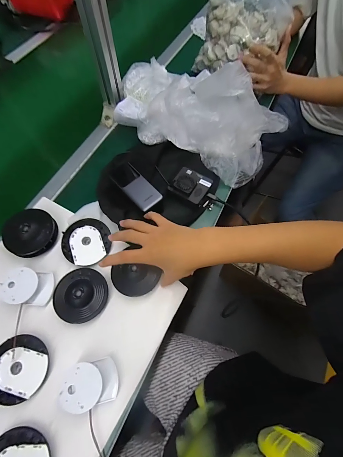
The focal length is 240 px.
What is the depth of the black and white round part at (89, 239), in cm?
47.2
